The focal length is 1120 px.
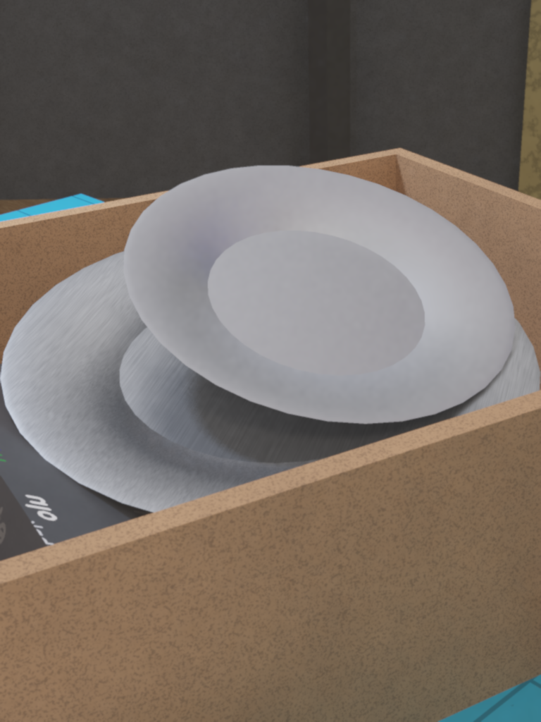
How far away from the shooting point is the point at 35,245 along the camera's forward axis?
0.579m

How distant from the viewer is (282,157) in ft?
10.183

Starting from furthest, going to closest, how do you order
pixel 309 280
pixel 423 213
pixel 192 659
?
pixel 423 213 → pixel 309 280 → pixel 192 659

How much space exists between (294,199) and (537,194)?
2591mm

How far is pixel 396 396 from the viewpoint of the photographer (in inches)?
18.39

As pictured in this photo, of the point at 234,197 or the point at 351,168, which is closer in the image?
the point at 234,197

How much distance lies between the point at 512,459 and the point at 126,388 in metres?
0.181

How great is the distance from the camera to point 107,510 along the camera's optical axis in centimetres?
40.7

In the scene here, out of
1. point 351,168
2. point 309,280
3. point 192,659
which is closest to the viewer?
point 192,659

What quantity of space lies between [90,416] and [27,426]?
1.03 inches

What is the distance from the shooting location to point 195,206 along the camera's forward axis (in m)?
0.540

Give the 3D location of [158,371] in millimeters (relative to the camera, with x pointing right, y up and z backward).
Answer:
(-50, -5, -499)

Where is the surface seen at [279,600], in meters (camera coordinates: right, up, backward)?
(0.003, -0.075, -0.351)

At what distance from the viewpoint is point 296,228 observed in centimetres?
55.6

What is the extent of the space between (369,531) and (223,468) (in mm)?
93

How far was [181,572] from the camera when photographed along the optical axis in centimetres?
32.7

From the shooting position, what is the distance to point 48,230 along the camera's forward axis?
57.9cm

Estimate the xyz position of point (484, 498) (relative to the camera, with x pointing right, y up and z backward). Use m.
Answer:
(0.072, -0.046, -0.381)

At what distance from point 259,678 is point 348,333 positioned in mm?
189

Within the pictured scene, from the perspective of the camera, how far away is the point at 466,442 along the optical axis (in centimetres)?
36.7

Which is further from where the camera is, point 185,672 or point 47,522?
point 47,522

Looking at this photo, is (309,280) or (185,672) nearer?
(185,672)

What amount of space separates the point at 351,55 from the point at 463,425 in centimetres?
274.1
